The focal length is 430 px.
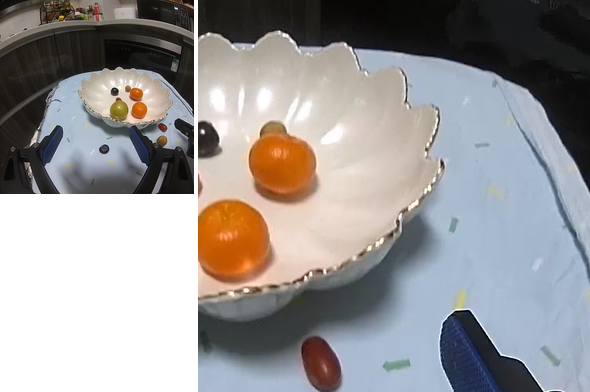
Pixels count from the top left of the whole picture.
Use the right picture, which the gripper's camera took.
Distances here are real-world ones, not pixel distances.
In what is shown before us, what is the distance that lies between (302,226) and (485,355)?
193mm

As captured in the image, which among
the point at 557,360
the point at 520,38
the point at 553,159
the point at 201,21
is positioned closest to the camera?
the point at 557,360

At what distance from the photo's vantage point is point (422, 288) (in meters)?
0.253

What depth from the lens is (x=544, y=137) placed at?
39.4cm

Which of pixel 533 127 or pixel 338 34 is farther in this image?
pixel 338 34

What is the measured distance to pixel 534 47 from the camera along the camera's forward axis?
0.499 m

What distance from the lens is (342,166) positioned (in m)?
0.316

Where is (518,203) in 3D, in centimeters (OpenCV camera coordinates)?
(9.7, 0.5, 32.4)

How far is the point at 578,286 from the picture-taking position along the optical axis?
26.6 centimetres

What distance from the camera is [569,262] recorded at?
0.282 m

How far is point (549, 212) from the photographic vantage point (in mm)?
319

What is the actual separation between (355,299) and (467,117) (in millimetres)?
231

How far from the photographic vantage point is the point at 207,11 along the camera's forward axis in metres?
0.631

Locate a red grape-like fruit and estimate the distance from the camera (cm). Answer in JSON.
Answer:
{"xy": [320, 363], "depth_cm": 19.3}

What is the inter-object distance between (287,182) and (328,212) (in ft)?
0.111

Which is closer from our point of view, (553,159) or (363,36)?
(553,159)

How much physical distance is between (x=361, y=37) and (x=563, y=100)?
376 mm

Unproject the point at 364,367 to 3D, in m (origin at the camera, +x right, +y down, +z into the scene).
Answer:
(-0.013, 0.088, 0.209)
